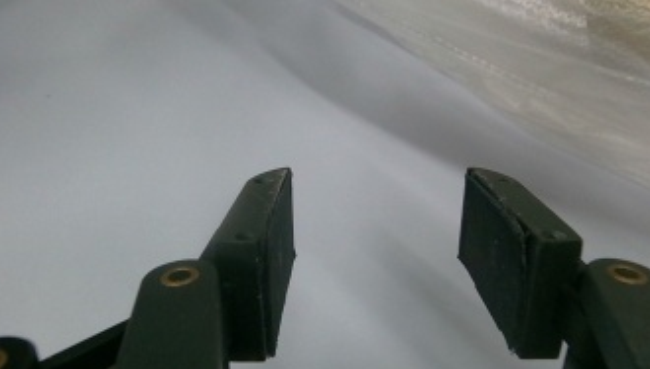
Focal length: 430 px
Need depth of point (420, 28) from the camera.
Looks like 19.6 cm.

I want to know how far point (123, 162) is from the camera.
Close to 20.2 cm.

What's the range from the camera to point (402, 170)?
I'd estimate 16.3 cm.

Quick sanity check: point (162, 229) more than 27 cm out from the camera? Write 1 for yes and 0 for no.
0

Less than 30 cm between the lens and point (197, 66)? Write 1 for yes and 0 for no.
1

